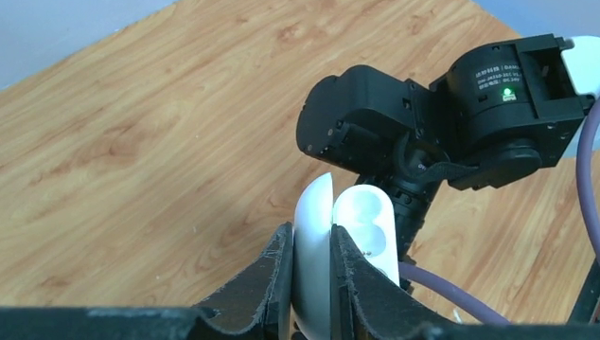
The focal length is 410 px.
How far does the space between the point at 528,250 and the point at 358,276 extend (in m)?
0.532

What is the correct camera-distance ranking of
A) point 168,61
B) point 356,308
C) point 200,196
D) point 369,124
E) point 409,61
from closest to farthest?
point 356,308, point 369,124, point 200,196, point 168,61, point 409,61

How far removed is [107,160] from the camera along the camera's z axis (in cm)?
49.0

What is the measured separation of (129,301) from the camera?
1.373 feet

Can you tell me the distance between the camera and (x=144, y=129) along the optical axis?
20.46 inches

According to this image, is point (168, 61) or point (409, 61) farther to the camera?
point (409, 61)

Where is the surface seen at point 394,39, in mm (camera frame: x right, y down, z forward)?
(158, -219, 688)

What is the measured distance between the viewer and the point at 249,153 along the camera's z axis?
1.736 ft

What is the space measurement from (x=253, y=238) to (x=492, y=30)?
0.601 m

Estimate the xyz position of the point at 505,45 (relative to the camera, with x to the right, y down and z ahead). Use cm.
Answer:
(13.1, -7.9, 25.8)

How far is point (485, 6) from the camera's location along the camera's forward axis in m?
0.815

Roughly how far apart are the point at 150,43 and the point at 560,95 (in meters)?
0.524

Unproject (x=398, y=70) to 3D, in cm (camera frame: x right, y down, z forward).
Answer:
(15.8, -15.8, 65.4)

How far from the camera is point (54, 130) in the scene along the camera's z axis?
0.498 metres

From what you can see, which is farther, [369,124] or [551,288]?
[551,288]

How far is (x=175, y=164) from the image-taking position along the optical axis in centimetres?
50.3

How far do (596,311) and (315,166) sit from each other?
0.413 meters

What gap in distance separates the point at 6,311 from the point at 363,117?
0.227m

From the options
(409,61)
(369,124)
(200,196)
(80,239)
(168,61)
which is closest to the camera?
(369,124)

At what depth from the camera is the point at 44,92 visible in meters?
0.520

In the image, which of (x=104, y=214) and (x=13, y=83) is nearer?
(x=104, y=214)

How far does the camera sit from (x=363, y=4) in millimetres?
718

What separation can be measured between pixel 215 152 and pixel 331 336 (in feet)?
1.394
